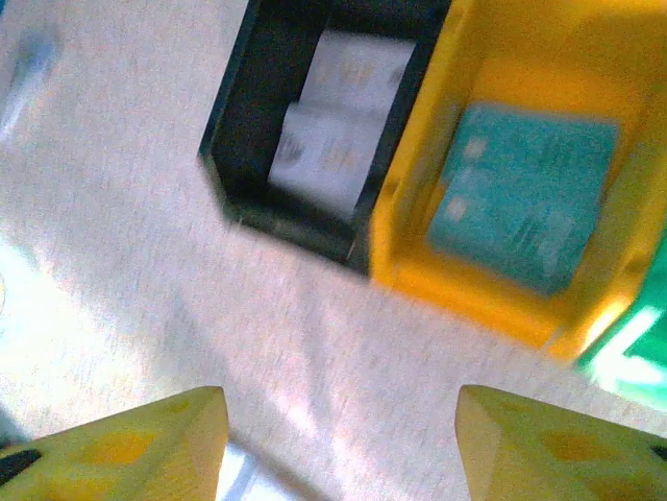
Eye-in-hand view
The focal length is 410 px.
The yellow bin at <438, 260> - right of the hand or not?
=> yes
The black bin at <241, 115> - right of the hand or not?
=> no
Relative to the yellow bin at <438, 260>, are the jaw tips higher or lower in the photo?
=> lower
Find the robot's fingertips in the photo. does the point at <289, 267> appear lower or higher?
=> higher
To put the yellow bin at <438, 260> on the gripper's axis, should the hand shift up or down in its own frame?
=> down
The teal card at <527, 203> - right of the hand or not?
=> yes
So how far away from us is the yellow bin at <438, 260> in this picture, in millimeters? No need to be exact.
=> ~256 millimetres
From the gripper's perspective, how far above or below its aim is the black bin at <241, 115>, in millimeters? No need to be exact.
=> up by 37 millimetres
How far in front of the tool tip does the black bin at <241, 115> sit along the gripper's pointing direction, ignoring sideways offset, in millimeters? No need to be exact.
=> ~207 millimetres
